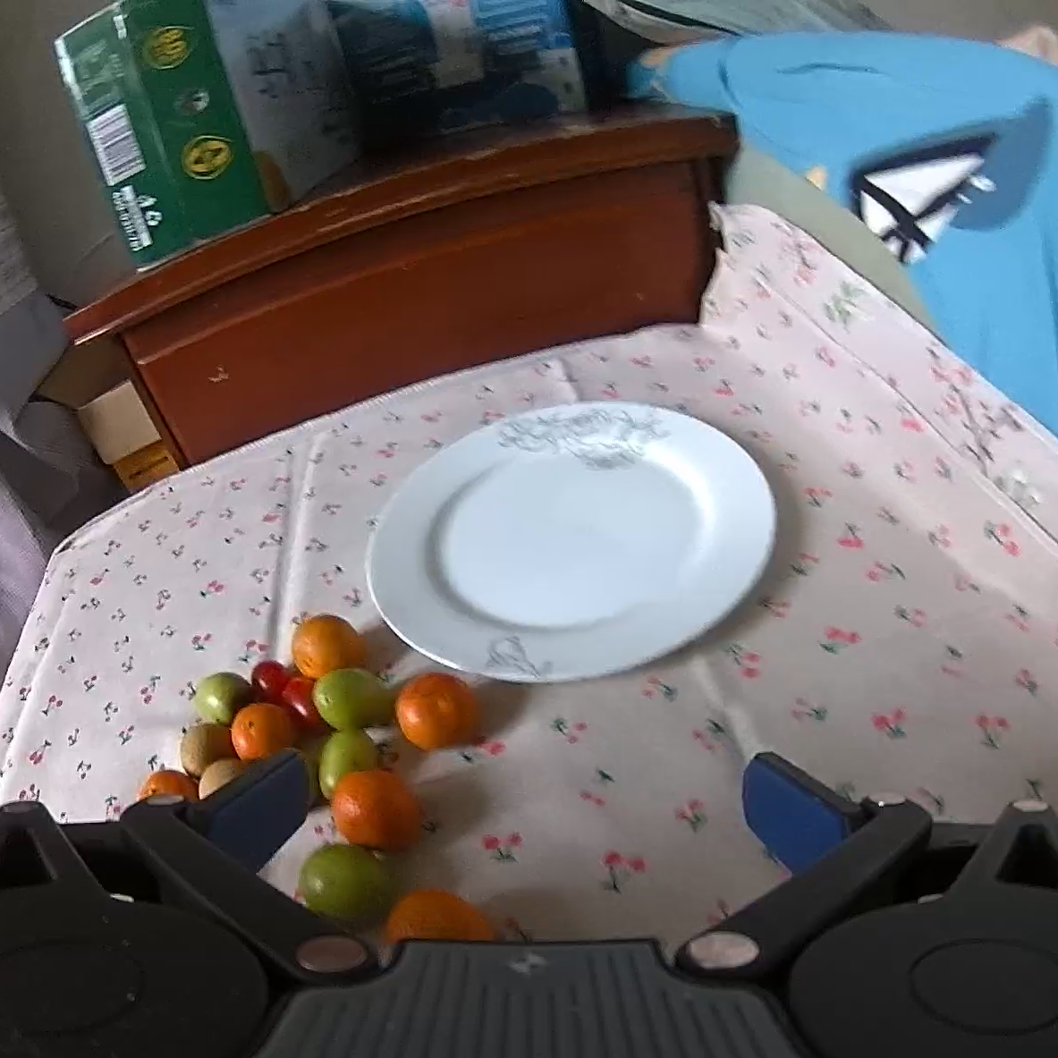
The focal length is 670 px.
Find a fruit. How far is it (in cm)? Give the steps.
Pixel: (437, 712)
Endpoints: (395, 717), (477, 704)
Size in the image = √((477 - 395)² + (717 - 704)²) = 83 px
True size ≈ 3.3 cm
Depth = focal length · true size / size in the image = 670 · 3.3 / 83 = 26.6 cm
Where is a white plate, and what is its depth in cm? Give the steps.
Pixel: (567, 543)
Endpoints: (367, 578), (773, 506)
Size in the image = √((773 - 367)² + (578 - 506)²) = 412 px
True size ≈ 20.3 cm
Depth = focal length · true size / size in the image = 670 · 20.3 / 412 = 33.0 cm
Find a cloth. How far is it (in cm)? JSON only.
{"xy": [964, 627], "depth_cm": 24.3}
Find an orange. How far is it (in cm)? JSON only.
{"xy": [373, 809], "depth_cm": 22.2}
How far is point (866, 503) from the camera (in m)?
0.312
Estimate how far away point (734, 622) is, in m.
0.280
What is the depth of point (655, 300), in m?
0.458
